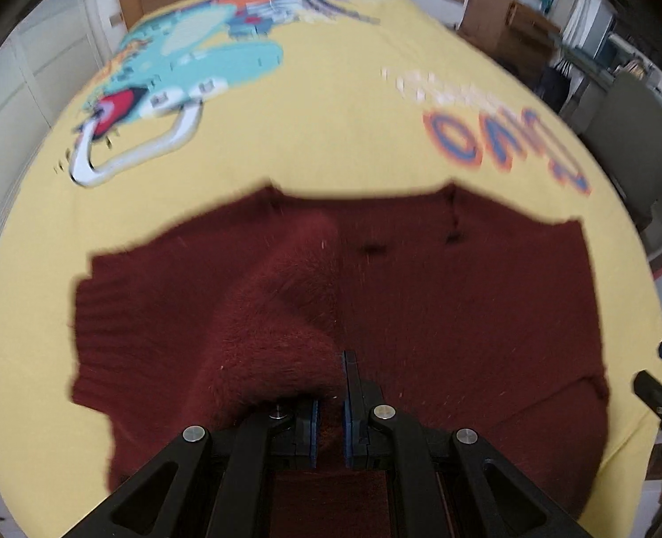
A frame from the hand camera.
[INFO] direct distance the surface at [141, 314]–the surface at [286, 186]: 16 cm
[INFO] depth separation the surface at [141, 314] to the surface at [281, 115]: 12 cm
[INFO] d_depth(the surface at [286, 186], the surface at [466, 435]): 18 cm
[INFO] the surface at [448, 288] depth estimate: 19 cm
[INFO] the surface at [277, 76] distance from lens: 34 cm
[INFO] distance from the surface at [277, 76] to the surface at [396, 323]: 39 cm
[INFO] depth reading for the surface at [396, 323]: 18 cm
